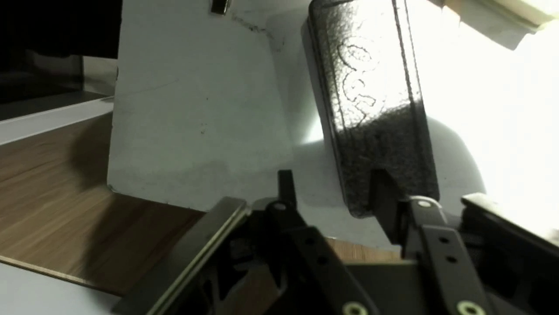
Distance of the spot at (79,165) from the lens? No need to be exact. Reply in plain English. Its depth is about 619 mm.
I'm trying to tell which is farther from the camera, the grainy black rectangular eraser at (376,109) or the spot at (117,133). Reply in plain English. Farther: the spot at (117,133)
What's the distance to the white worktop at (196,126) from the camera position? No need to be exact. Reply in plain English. 226 mm.
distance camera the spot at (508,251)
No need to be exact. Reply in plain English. It's roughly 103 mm from the lens.
